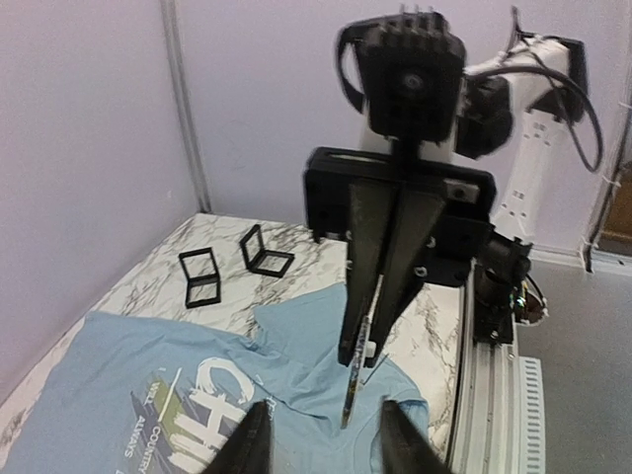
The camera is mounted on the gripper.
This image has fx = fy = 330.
Between pixel x=467, y=457 and pixel x=496, y=327, the object deeper in the scene is pixel x=496, y=327.
Weighing pixel x=190, y=155 against pixel x=312, y=406 for camera distance, the nearer is pixel x=312, y=406.
Pixel x=578, y=417 and pixel x=117, y=393 differ in depth, and the closer of them is pixel x=578, y=417.
